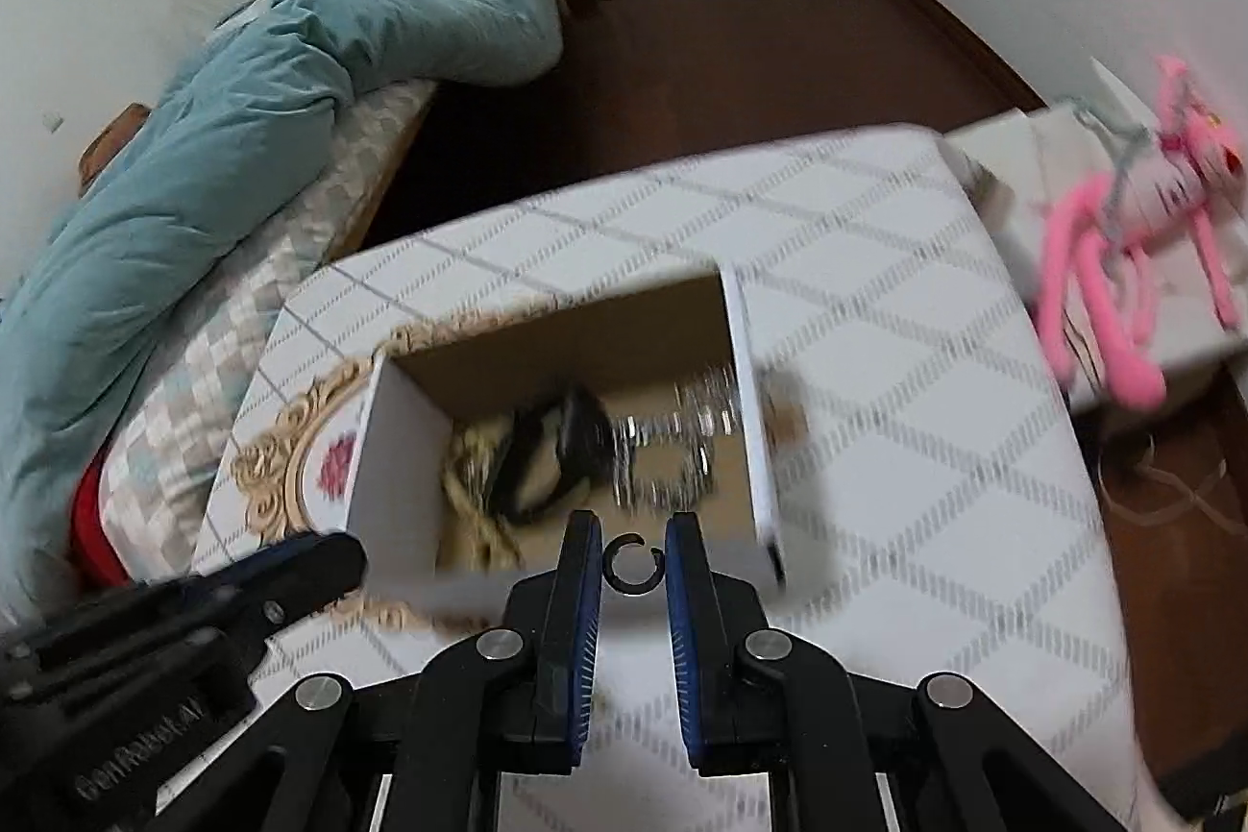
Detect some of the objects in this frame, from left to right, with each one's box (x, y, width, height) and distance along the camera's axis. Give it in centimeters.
1. checkered mattress: [99, 81, 336, 498]; 39.5 cm
2. white cardboard box: [343, 270, 440, 348]; 28.5 cm
3. black watch: [484, 384, 129, 142]; 27.4 cm
4. silver metal chain: [612, 367, 129, 146]; 29.0 cm

